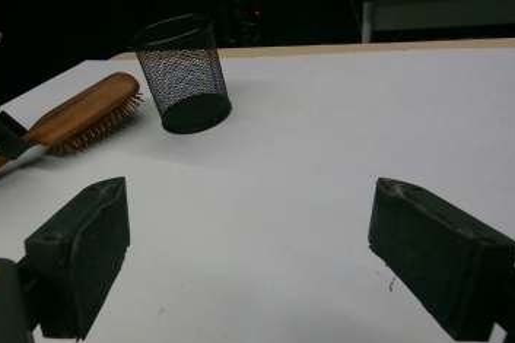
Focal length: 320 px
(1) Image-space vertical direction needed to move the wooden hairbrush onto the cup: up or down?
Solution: up
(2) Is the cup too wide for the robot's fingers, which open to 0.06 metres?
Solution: yes
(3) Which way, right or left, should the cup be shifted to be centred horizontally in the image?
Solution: right
